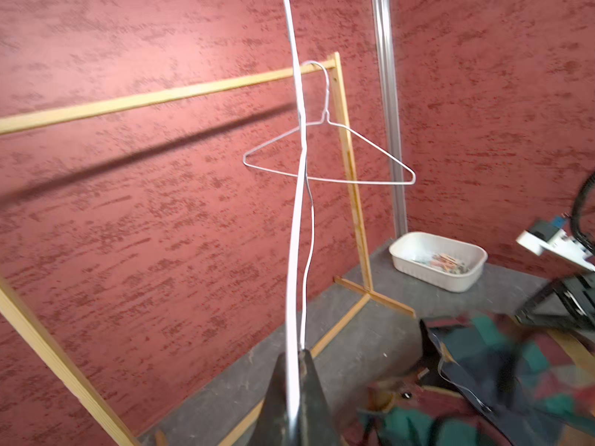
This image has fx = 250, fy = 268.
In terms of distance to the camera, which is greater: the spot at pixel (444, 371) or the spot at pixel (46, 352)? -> The spot at pixel (444, 371).
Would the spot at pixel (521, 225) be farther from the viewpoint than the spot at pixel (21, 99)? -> Yes
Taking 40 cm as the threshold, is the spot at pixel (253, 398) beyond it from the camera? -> Yes
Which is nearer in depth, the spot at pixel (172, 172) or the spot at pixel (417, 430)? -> Should be the spot at pixel (417, 430).
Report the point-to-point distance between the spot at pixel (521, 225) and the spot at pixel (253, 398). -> Roughly 82.6 cm.
